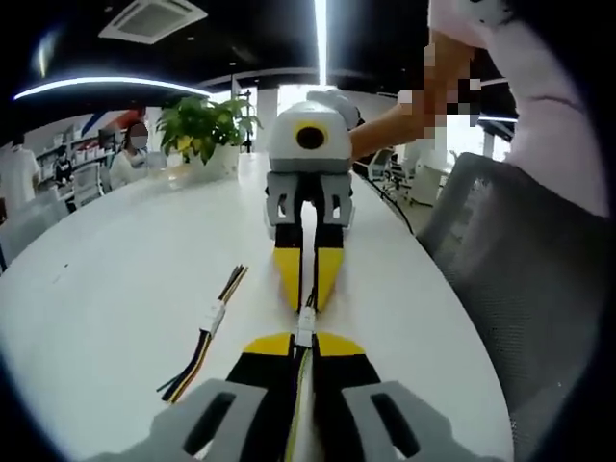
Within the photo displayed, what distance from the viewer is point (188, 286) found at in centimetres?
18.1

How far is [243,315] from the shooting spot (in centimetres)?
15.8

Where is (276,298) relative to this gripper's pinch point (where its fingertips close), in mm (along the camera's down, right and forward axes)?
(3, -24, 54)

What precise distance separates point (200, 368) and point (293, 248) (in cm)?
11.6

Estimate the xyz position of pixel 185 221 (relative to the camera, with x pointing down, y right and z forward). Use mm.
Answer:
(-32, -220, 323)

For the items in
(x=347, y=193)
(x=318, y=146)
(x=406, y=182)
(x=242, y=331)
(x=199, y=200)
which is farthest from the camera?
(x=406, y=182)

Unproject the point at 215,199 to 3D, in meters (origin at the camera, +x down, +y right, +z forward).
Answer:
(-0.093, -0.213, 0.437)

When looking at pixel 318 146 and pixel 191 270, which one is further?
pixel 191 270

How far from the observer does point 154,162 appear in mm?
1052

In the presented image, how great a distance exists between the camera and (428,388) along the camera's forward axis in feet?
0.306

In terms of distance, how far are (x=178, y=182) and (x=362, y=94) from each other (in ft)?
17.259

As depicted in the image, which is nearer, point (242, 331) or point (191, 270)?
point (242, 331)

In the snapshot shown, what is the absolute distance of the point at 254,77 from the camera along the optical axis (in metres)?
3.844

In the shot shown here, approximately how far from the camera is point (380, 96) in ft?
13.176

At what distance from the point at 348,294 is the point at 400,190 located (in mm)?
3799

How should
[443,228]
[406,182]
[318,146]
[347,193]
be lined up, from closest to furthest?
[318,146], [347,193], [443,228], [406,182]

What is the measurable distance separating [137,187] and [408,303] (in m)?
1.046

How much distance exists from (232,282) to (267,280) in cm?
3.6

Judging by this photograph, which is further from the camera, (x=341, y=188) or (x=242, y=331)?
(x=341, y=188)

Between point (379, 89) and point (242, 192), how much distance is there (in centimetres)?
536.4

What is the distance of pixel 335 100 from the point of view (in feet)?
0.531

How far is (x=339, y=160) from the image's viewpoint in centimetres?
17.9

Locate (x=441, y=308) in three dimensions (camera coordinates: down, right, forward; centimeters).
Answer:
(6.9, 13.6, 16.2)

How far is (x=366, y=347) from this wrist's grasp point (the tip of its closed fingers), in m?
0.058

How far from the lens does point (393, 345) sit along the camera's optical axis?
0.436ft

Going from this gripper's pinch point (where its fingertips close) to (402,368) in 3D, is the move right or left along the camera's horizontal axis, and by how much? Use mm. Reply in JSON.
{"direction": "right", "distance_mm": 73}

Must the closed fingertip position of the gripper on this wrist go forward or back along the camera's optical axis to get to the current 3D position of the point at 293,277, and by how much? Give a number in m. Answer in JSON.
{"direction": "forward", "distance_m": 0.023}
